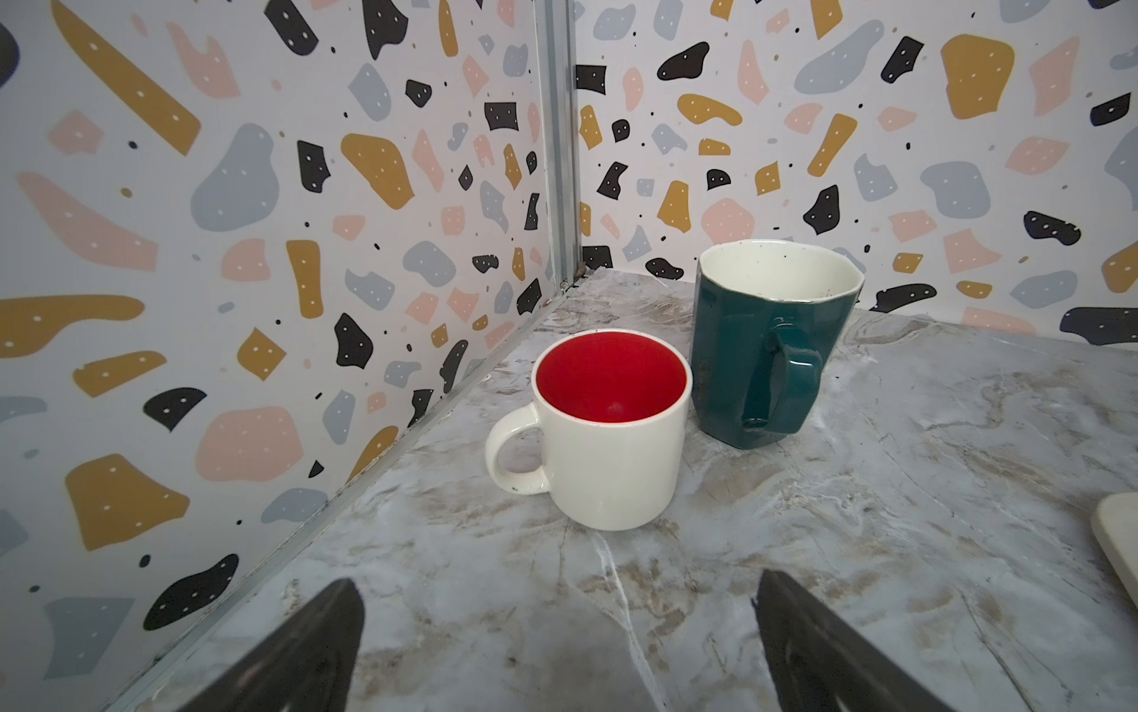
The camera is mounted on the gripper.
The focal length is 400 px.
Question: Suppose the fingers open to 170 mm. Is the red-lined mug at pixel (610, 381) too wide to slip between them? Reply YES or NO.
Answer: NO

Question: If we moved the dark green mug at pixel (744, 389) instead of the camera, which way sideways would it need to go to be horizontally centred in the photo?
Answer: left

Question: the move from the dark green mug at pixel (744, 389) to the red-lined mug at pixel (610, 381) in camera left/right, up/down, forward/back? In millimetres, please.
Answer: 75 left, then 3 up, then 22 forward

